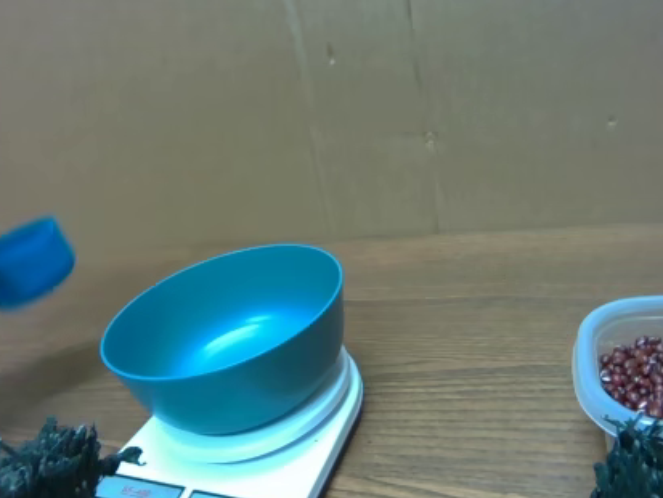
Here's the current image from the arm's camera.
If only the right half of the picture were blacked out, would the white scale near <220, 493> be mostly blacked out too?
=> no
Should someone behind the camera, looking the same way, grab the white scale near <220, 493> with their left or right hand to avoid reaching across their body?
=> left
